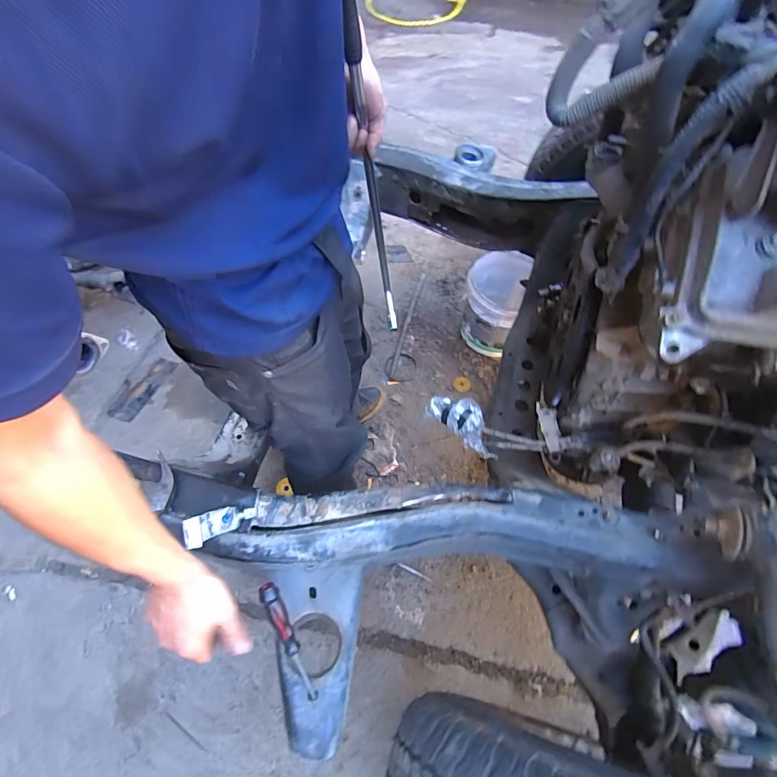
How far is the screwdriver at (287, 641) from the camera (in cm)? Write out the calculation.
Edges: (264, 583), (312, 701)
Real size across the line of sight ≈ 17.6 cm
Size in the image = √((312 − 264)² + (701 − 583)²) = 127 px
Focal length ≈ 420 px
Depth = focal length × real size / size in the image = 420 × 17.6 / 127 = 58.2 cm
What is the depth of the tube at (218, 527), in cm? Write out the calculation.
Edges: (183, 537), (256, 510)
Real size across the line of sight ≈ 11.9 cm
Size in the image = √((256 − 183)² + (537 − 510)²) = 78 px
Depth = focal length × real size / size in the image = 420 × 11.9 / 78 = 64.1 cm
